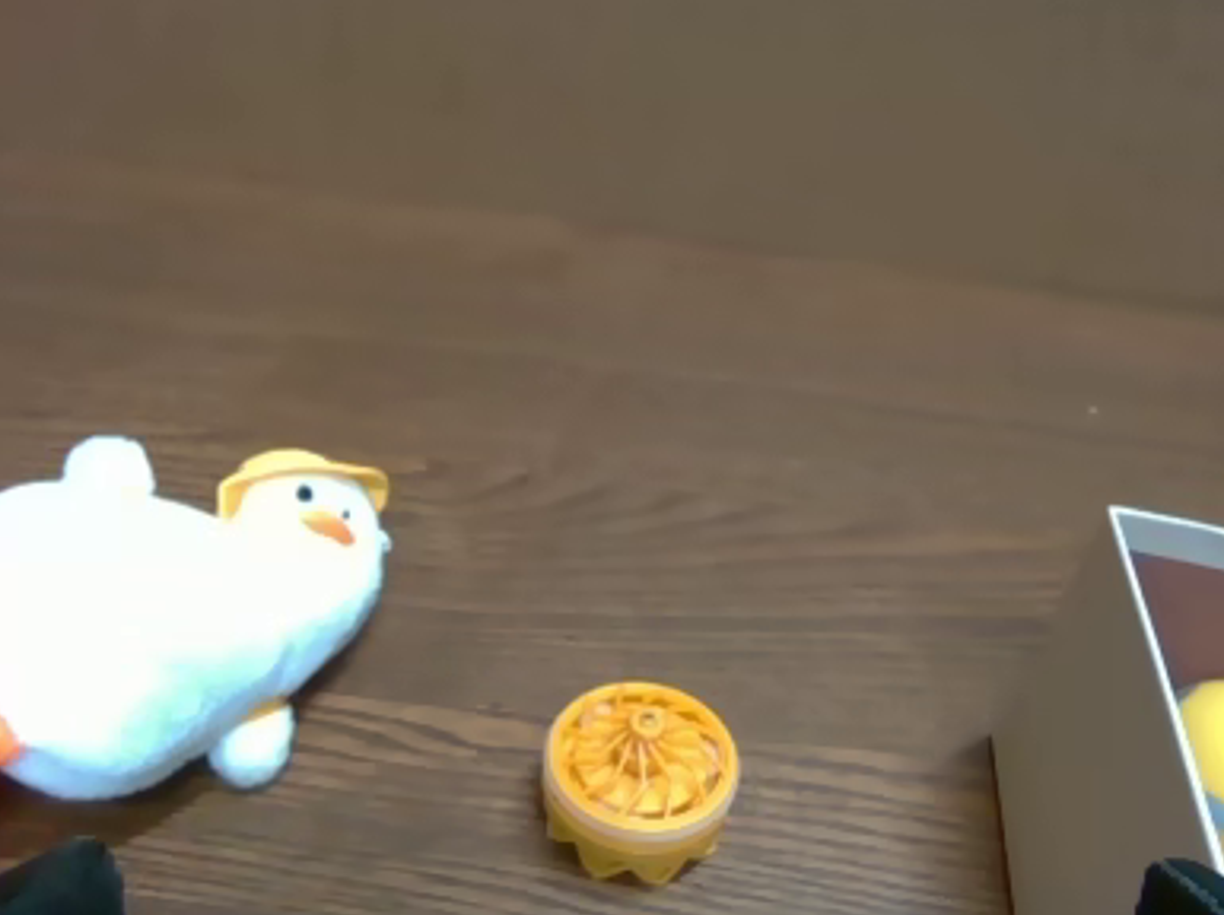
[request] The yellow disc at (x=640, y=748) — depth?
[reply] Depth: 10.8 in.
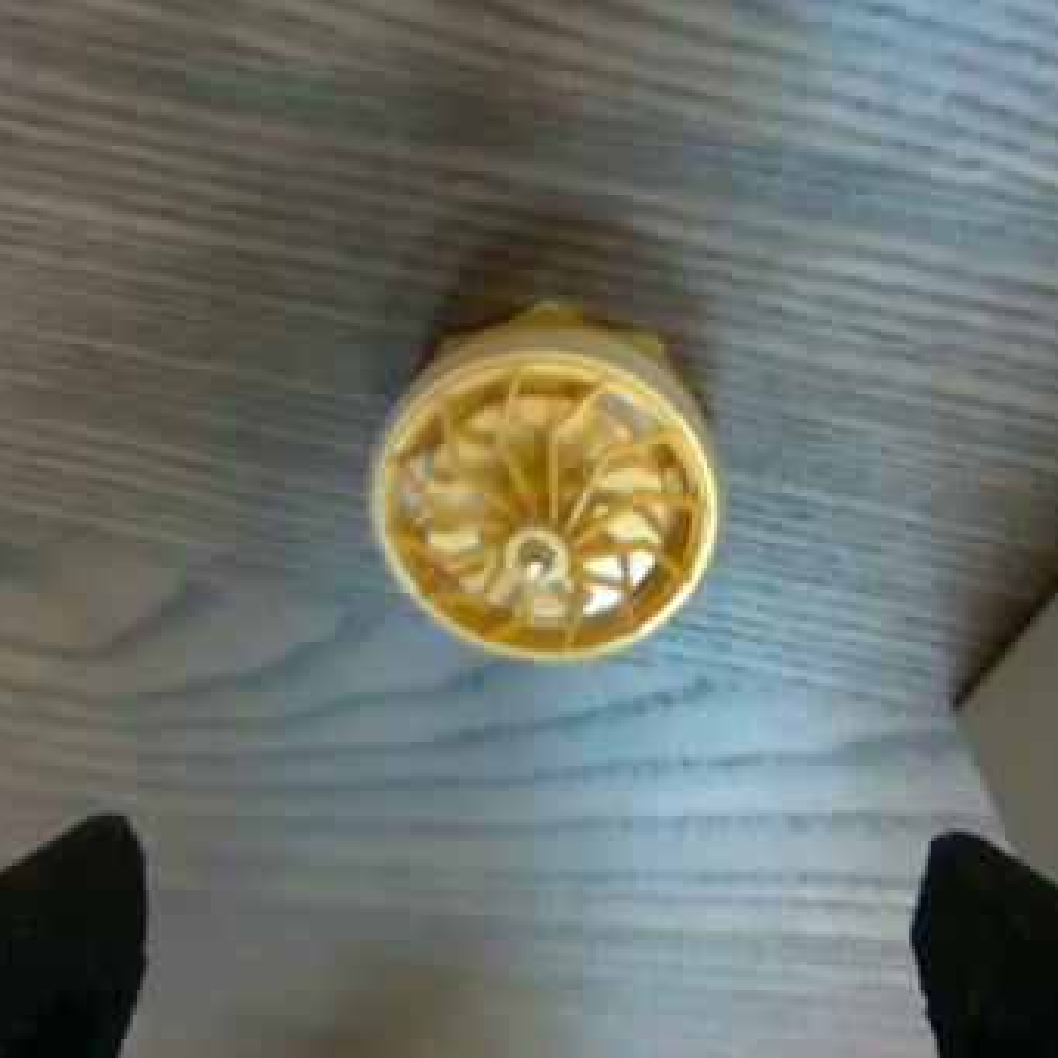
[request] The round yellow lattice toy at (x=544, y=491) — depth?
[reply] Depth: 5.6 in.
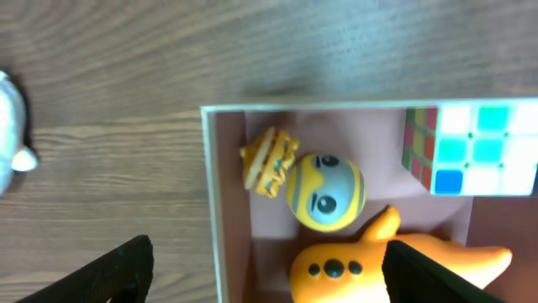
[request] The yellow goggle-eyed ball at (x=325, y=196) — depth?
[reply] Depth: 7.0 in.
